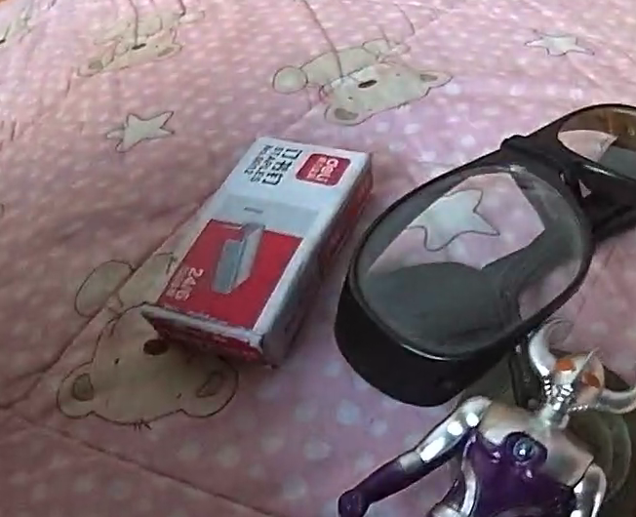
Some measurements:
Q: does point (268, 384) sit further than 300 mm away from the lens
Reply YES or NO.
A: NO
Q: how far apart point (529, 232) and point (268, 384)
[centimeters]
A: Close to 8.6 cm.
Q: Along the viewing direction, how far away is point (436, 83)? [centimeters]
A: Estimated at 22.5 cm.
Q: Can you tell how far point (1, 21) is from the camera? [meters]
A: Somewhere near 0.357 m.
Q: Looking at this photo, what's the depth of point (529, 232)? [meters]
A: Point (529, 232) sits about 0.168 m away.
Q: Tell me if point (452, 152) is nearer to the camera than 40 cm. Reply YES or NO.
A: YES
